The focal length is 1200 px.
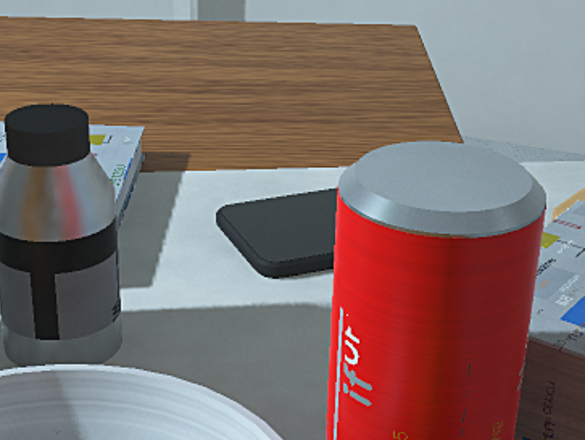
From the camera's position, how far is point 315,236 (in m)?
0.554

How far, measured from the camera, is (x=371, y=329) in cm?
30.1

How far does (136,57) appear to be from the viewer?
2.664ft

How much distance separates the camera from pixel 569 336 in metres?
0.355

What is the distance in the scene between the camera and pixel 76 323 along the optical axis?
45.1 centimetres

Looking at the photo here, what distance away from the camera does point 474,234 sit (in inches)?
11.12

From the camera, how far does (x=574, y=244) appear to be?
411 millimetres

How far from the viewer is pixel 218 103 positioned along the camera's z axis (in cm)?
73.5
